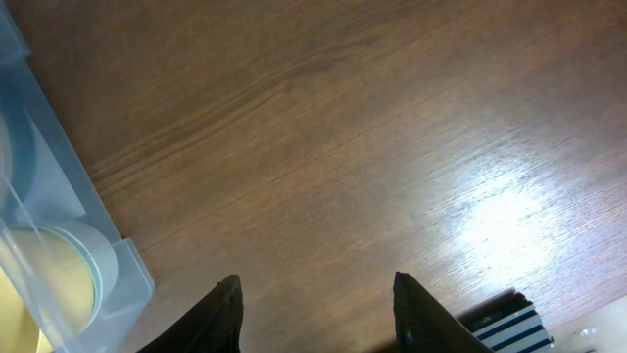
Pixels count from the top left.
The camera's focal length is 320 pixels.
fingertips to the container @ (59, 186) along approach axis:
22.0 centimeters.
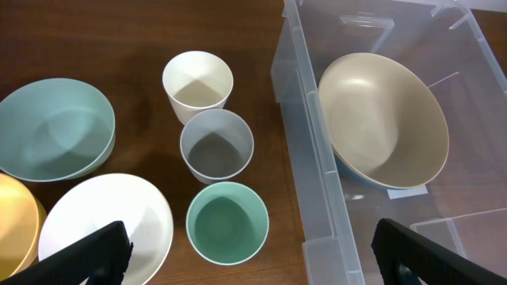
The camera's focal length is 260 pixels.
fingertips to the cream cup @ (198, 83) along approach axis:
27.6 centimeters.
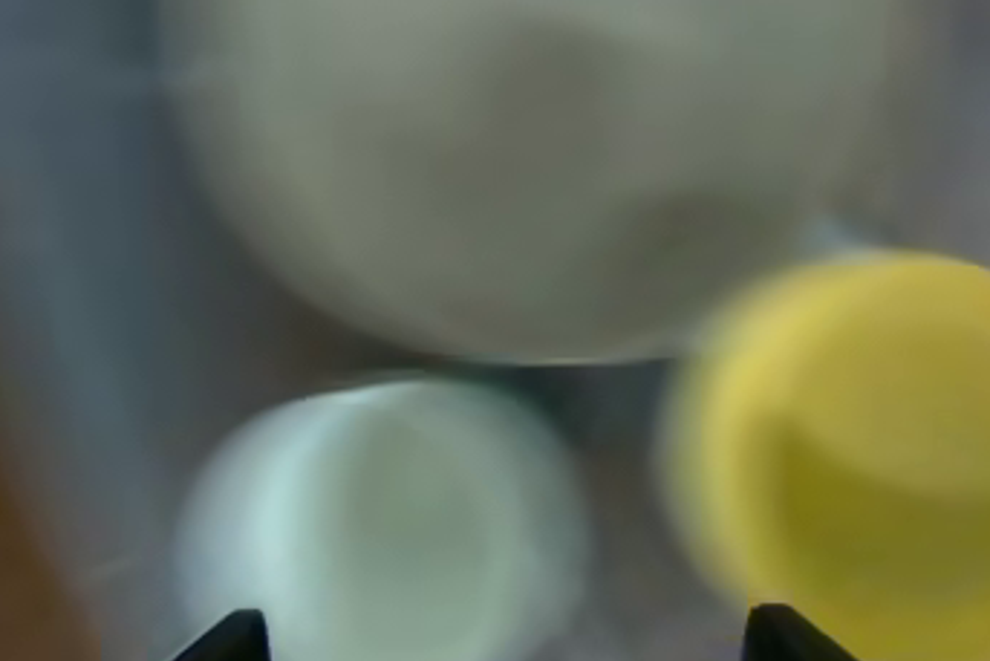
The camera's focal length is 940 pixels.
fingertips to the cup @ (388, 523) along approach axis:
16.3 centimeters.
